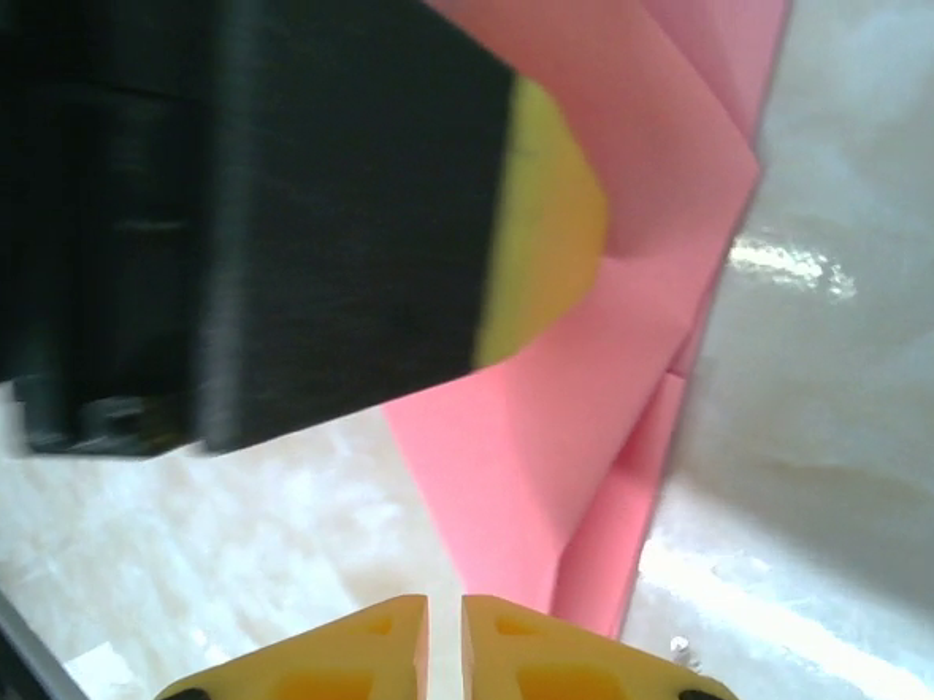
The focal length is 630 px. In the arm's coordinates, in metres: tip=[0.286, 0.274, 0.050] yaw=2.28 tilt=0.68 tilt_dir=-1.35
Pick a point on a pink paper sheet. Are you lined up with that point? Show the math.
Pink paper sheet: at (535, 453)
Going straight down, the gripper lands at: (568, 533)
Error right in the picture: about -0.007 m
Error up in the picture: about 0.016 m
Picture right, in the arm's axes = (cos(yaw), sin(yaw)) = (cos(2.28), sin(2.28)) = (-0.651, 0.759)
Picture up, in the arm's axes = (-sin(yaw), cos(yaw)) = (-0.759, -0.651)
Move = error right * picture right + error up * picture up = -0.007 * (-0.651, 0.759) + 0.016 * (-0.759, -0.651) = (-0.008, -0.016) m
New position = tip + move = (0.286, 0.274) + (-0.008, -0.016) = (0.278, 0.258) m
Length of the move = sqrt((-0.008)^2 + (-0.016)^2) = 0.018 m
Lined up (within 0.02 m)? 0.018 < 0.02, so yes
